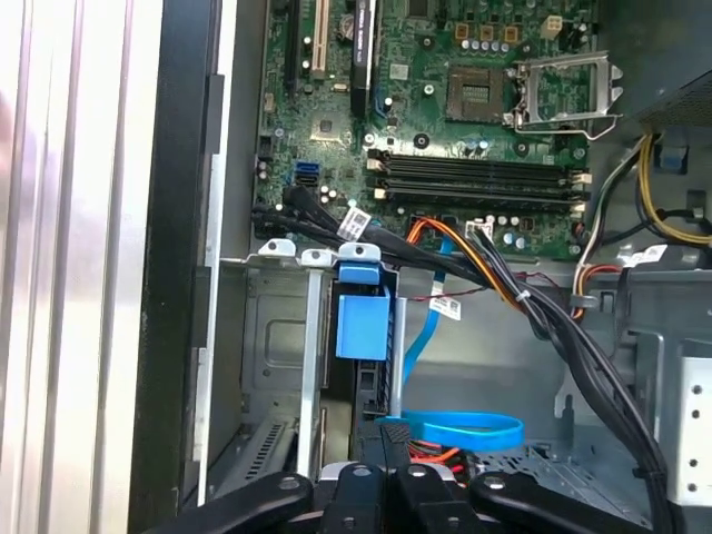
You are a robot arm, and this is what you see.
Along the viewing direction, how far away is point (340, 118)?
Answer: Somewhere near 32.5 cm.
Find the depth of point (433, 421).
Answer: Point (433, 421) sits about 20.9 cm away.
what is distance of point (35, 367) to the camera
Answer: 33.8 cm, roughly.
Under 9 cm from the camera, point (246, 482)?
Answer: nope
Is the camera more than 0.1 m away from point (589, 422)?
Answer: yep
